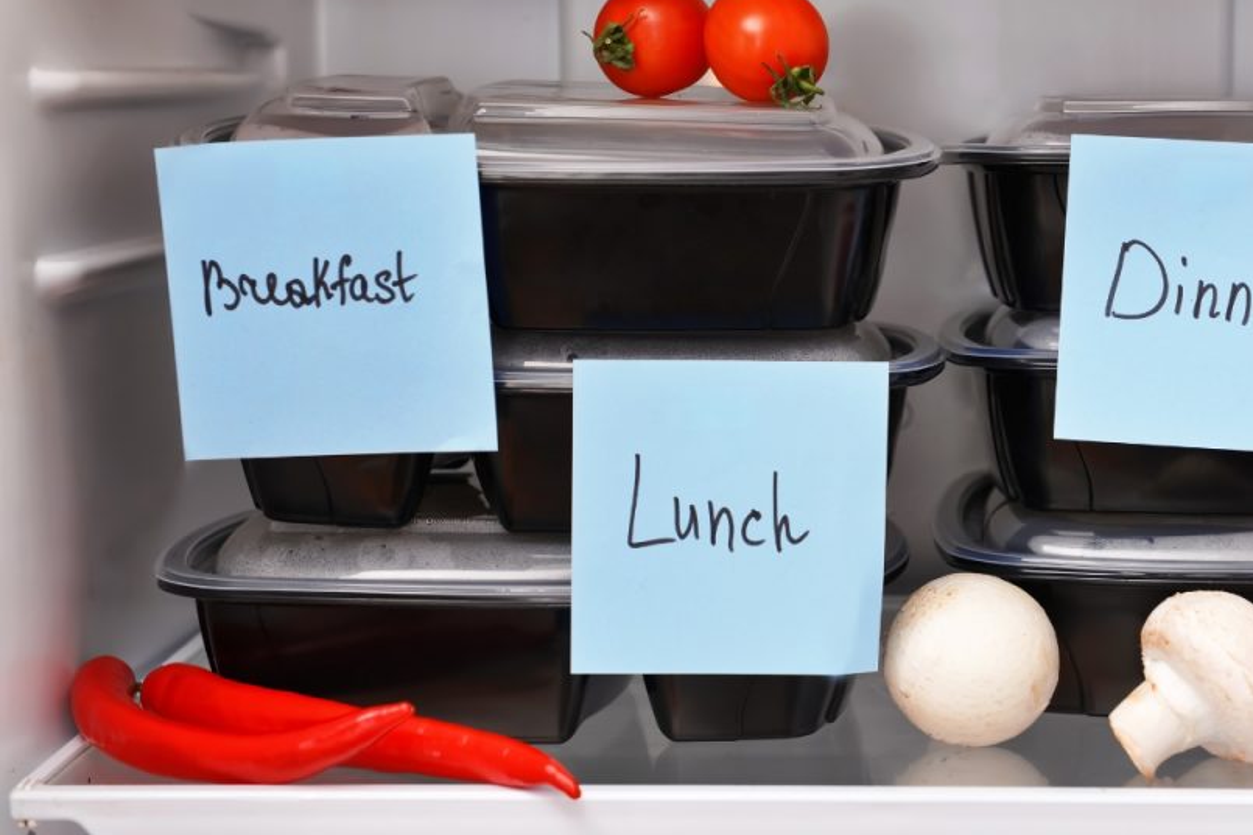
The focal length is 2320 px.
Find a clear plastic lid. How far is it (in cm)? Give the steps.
Location: (386, 558)
Edge pixels: (156, 570), (903, 552)
Apparent size = sqrt((903 - 156)^2 + (570 - 552)^2) = 747 px
Physical size ≈ 19.8 cm
Distance from the camera = focal length * physical size / apparent size = 2320 * 19.8 / 747 = 61.5 cm
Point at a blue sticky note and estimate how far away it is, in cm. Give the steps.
Location: (327, 298)
Edge pixels: (157, 150), (495, 441)
Apparent size = sqrt((495 - 157)^2 + (441 - 150)^2) = 446 px
Physical size ≈ 11.3 cm
Distance from the camera = focal length * physical size / apparent size = 2320 * 11.3 / 446 = 58.8 cm
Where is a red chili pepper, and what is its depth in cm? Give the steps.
Location: (383, 754)
Edge pixels: (143, 684), (578, 782)
Apparent size = sqrt((578 - 143)^2 + (782 - 684)^2) = 446 px
Physical size ≈ 11.1 cm
Distance from the camera = focal length * physical size / apparent size = 2320 * 11.1 / 446 = 57.7 cm
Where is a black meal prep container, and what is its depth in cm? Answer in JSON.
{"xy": [1045, 179], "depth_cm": 62.0}
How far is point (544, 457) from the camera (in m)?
0.608
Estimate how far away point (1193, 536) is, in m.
0.626
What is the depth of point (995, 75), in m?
0.742
